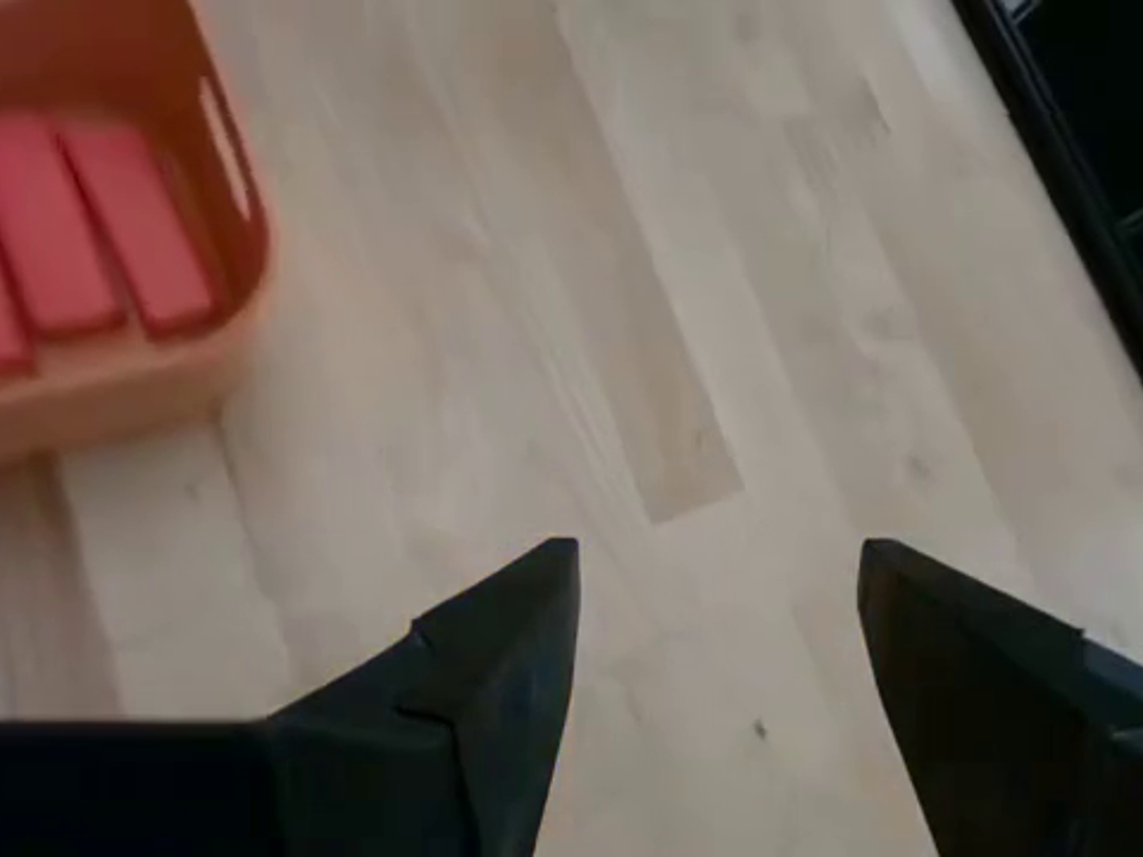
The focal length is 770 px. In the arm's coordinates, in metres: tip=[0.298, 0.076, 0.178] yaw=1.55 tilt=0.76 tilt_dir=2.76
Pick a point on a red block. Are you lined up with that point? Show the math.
Red block: at (44, 229)
Where the gripper would land if it went straight down: (519, 651)
Error right in the image: about -0.166 m
Error up in the image: about 0.124 m
Image right, in the arm's axes = (cos(yaw), sin(yaw)) = (cos(1.55), sin(1.55)) = (0.021, 1.000)
Image up, in the arm's axes = (-sin(yaw), cos(yaw)) = (-1.000, 0.021)
Move = error right * image right + error up * image up = -0.166 * (0.021, 1.000) + 0.124 * (-1.000, 0.021) = (-0.127, -0.163) m
Goal = tip + move = (0.298, 0.076) + (-0.127, -0.163) = (0.171, -0.087) m
Length of the move = sqrt((-0.127)^2 + (-0.163)^2) = 0.207 m
Lined up (within 0.02 m)? 0.207 >= 0.02, so no
